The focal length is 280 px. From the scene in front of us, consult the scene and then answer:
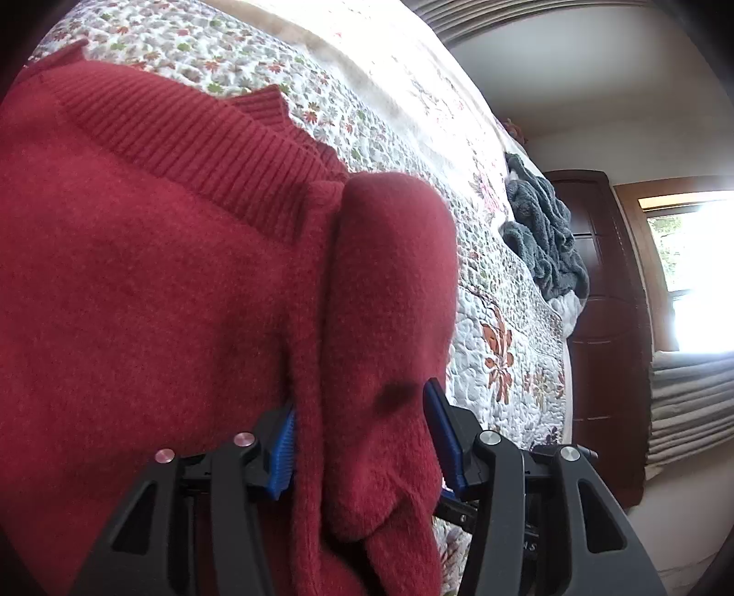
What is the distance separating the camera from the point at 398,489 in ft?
0.33

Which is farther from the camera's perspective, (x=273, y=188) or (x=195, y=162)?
(x=273, y=188)

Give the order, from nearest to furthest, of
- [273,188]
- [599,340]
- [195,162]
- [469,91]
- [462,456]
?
1. [462,456]
2. [195,162]
3. [273,188]
4. [469,91]
5. [599,340]

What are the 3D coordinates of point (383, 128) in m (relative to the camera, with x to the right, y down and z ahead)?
(0.020, -0.218, 0.284)

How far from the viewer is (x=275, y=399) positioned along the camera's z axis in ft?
0.38

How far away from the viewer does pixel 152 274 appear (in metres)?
0.08

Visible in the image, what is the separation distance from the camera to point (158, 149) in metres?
0.10

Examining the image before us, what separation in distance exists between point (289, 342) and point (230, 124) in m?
0.13

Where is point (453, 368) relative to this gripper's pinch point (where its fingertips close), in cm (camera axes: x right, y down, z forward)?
(10.0, 3.2, 18.3)

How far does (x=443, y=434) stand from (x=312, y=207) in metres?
0.12

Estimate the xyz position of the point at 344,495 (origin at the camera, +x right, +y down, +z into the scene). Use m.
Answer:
(-0.008, 0.070, 0.090)

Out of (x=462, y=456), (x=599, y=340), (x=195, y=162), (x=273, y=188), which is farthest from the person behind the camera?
(x=599, y=340)

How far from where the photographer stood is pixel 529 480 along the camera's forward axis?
6.1 cm

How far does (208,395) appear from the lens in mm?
95

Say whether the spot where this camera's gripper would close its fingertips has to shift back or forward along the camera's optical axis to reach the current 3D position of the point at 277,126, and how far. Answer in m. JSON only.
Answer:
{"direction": "forward", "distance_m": 0.022}

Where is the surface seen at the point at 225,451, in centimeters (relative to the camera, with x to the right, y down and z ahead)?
(-4.0, 4.0, 6.6)

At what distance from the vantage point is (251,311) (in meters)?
0.12

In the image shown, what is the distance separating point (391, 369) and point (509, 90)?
73.95 inches

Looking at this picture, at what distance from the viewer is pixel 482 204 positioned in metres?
0.48

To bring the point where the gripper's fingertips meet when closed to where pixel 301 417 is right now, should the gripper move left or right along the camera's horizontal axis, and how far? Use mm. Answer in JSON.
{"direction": "left", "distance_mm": 24}

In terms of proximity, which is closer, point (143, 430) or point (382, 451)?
point (143, 430)

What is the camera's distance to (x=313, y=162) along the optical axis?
6.61 inches

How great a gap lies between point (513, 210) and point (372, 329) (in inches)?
30.83

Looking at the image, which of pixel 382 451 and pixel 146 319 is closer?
pixel 146 319

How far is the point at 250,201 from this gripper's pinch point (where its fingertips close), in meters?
0.11

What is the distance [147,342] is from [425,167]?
14.91 inches
